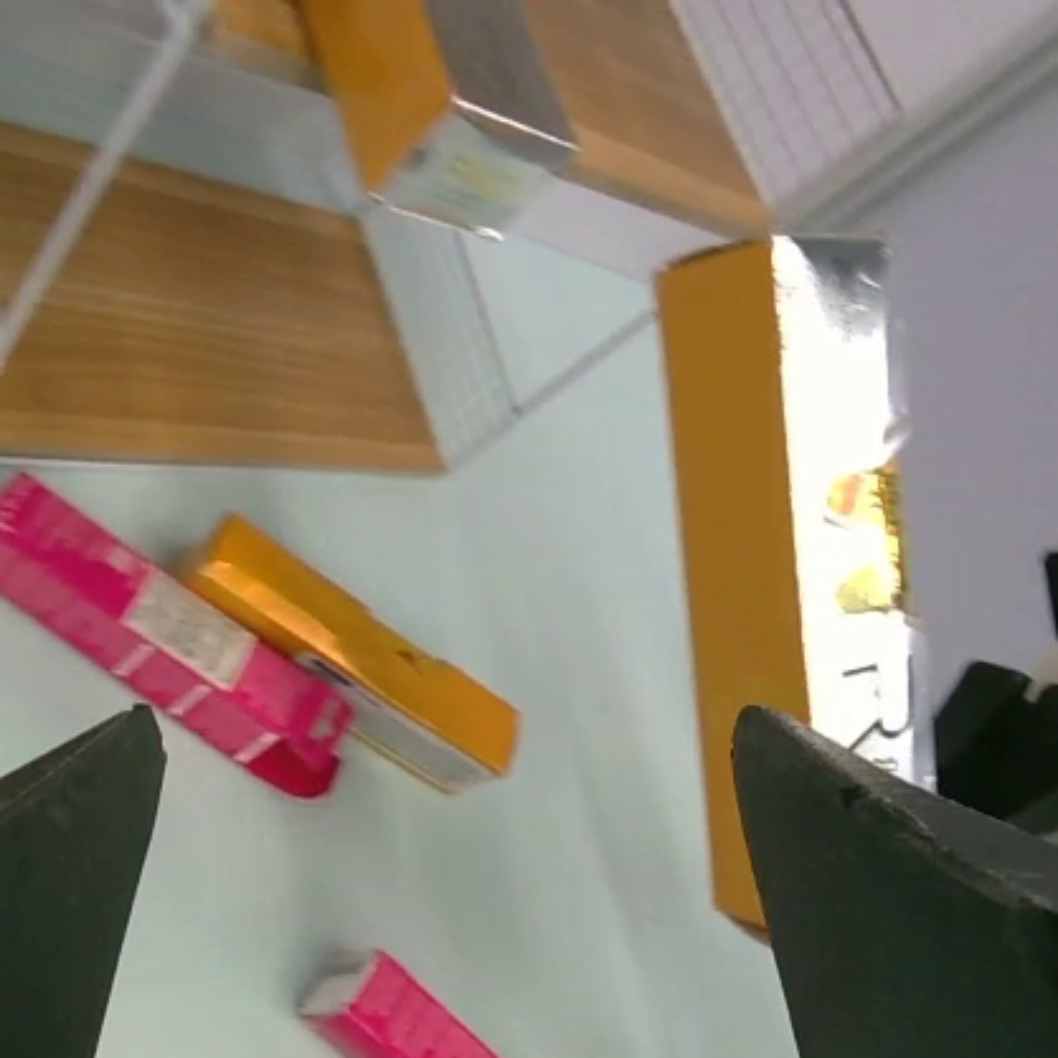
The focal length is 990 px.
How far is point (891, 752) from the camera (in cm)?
26.9
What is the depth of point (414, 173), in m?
0.260
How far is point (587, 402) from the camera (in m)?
0.782
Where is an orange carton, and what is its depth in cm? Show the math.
Position in the image: (359, 686)
Edges: (195, 553), (509, 773)
Size in the image = sqrt((509 - 195)^2 + (773 - 553)^2) = 383 px
Real size: about 19.2 cm
Depth = focal length * real size / size in the image = 990 * 19.2 / 383 = 49.6 cm
